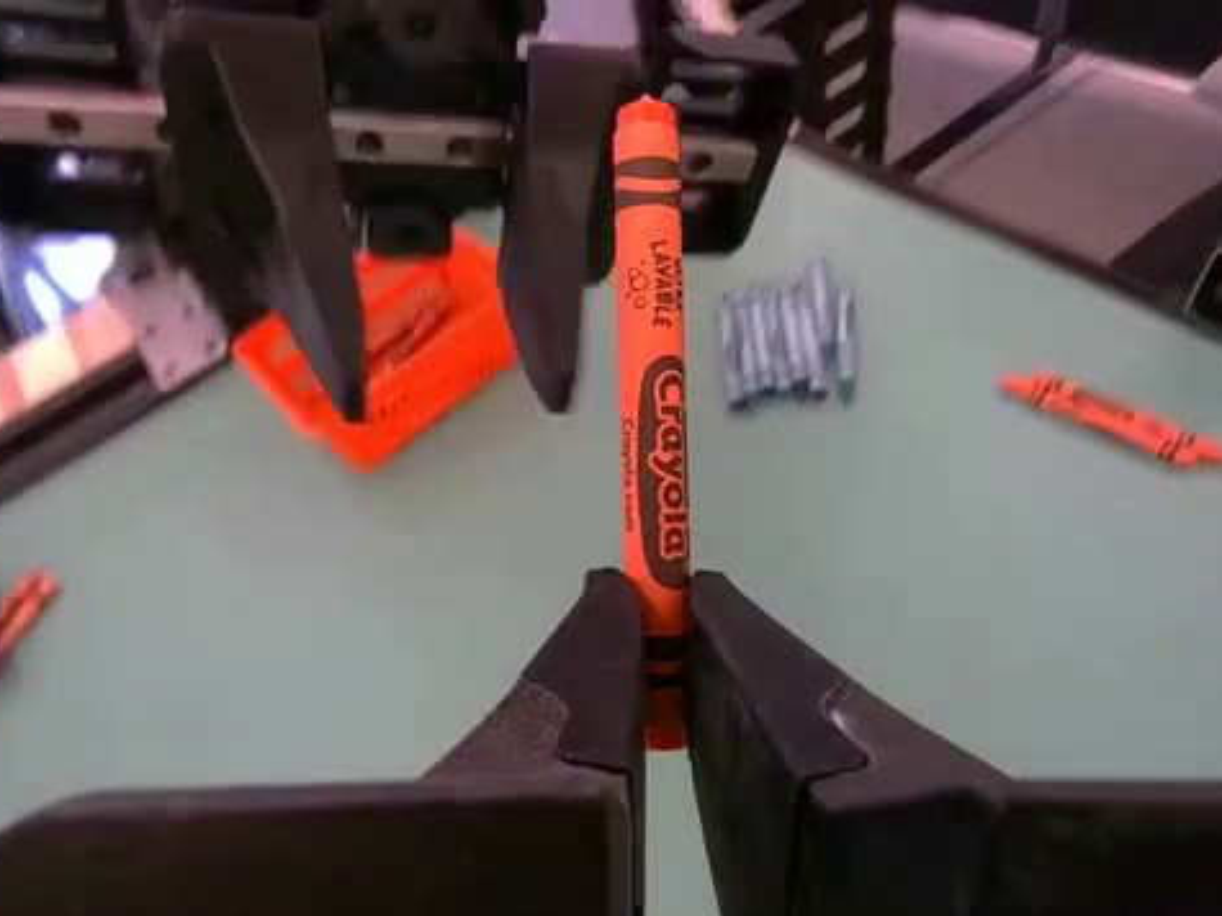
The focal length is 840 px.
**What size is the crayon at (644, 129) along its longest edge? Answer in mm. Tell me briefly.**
Around 78 mm, longest side.

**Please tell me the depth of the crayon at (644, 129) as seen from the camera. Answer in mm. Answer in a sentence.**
The crayon at (644, 129) sits about 102 mm away.

